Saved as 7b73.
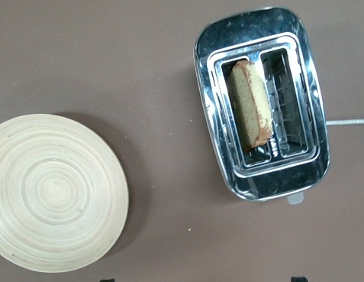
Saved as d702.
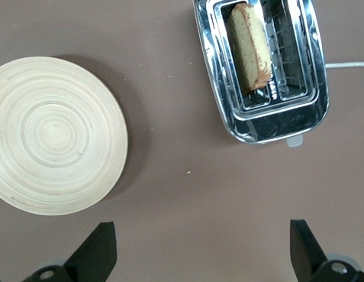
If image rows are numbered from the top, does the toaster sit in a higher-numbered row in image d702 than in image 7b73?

No.

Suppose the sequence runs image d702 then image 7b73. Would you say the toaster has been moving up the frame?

No.

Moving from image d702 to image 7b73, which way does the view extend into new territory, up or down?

Up.

